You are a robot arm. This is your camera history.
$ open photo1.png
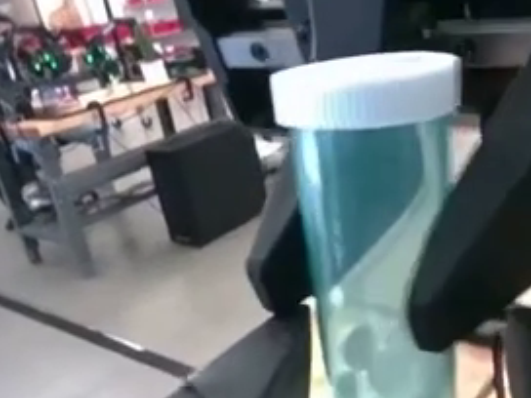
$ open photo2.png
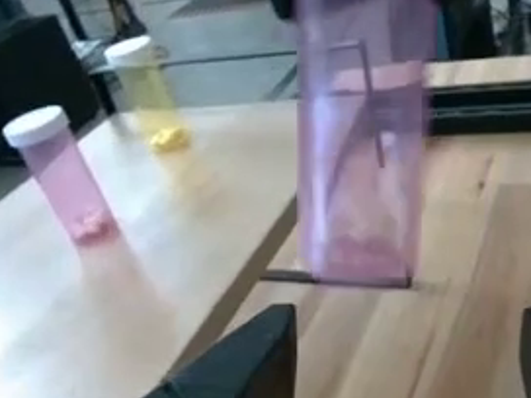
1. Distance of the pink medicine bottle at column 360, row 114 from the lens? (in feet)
0.4
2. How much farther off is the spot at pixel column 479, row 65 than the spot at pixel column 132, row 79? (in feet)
1.1
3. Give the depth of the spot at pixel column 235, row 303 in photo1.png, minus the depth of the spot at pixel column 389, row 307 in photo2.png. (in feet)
8.0
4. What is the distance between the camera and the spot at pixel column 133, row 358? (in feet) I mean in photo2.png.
0.8
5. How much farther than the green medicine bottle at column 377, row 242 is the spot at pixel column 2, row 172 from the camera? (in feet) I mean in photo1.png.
12.6
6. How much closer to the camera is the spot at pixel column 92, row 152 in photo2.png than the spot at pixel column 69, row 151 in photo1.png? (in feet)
11.6
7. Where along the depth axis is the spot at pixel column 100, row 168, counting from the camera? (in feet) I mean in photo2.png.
1.3
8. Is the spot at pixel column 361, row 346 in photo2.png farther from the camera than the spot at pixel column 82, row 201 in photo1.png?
no
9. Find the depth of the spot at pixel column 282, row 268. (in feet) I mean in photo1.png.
0.4
